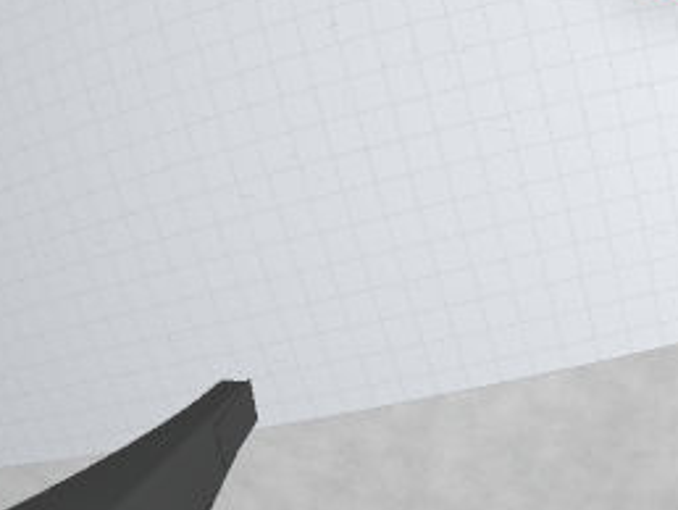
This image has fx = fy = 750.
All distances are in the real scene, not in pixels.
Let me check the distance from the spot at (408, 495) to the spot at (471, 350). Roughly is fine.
I get 90 cm.

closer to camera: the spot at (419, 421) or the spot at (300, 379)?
The spot at (300, 379), I think.

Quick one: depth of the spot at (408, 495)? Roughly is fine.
I'd estimate 130 cm.

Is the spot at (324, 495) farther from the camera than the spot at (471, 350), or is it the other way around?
The more distant is the spot at (324, 495).

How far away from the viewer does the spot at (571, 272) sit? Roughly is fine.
I'd estimate 45 cm.

